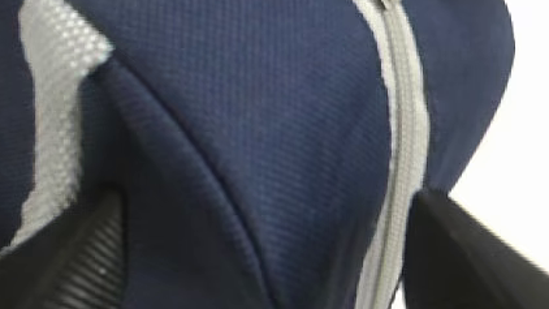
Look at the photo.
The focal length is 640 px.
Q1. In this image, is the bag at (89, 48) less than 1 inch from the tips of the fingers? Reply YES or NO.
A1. NO.

